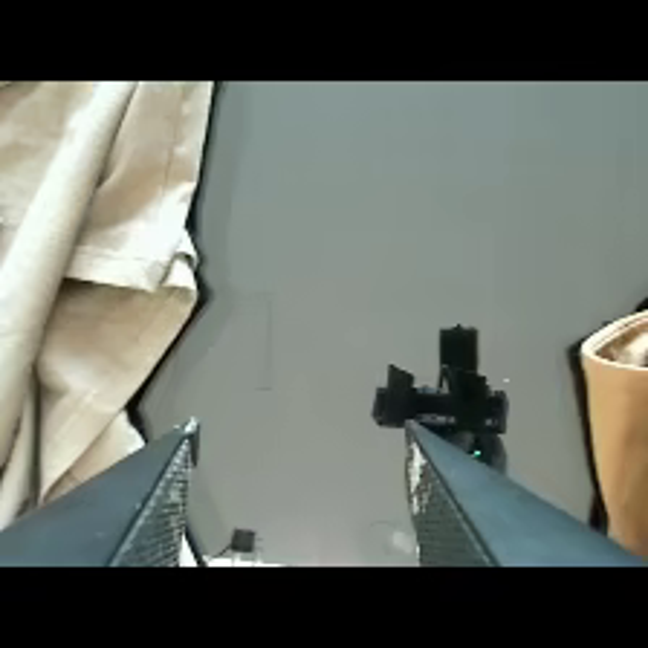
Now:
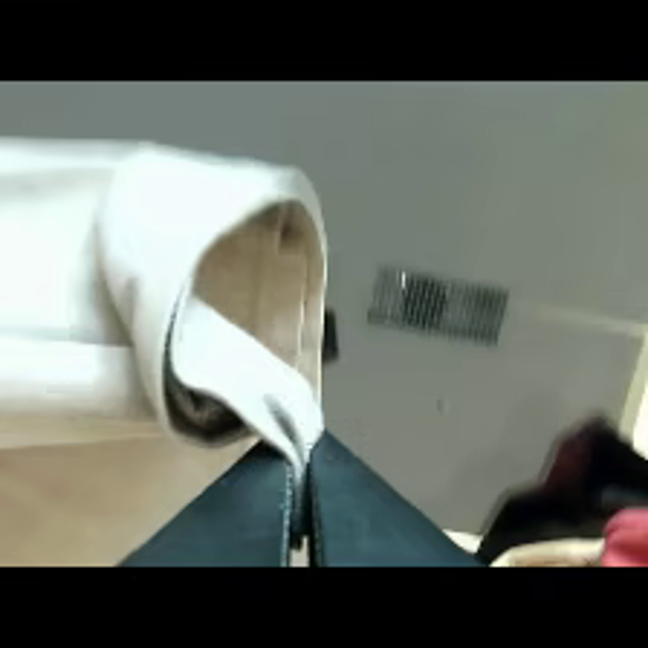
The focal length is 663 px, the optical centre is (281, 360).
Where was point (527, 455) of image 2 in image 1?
[636, 255]
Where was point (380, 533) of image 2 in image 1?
on the gripper
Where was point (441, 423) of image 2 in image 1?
[551, 238]
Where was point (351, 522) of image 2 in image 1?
on the gripper
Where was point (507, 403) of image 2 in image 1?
[607, 215]
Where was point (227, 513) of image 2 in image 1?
on the gripper
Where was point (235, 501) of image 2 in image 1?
on the gripper
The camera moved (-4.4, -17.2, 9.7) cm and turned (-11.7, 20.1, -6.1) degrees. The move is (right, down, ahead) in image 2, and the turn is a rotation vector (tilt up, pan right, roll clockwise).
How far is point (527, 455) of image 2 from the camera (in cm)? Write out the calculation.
In image 1: (636, 255)
Lens distortion: small
With the camera's turn undone = (636, 255) rotated by (11.7, -20.1, 6.1) degrees = (399, 154)
Shift in y = 154 - 455 = -301 px
Pixels from centre = 154 - 360 = -206 px
Depth = (focal length × move down - pixels from centre × move ahead) / shift = (663 × (-17.2) - (-206) × 9.7) / (-301) = (-11403.6 - (-1998.2)) / (-301) = -9405.4 / (-301) = 31.2 cm
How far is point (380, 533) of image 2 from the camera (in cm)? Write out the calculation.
In image 1: it moves with the camera, so can't triangulate
Depth ≈ 11.0 cm
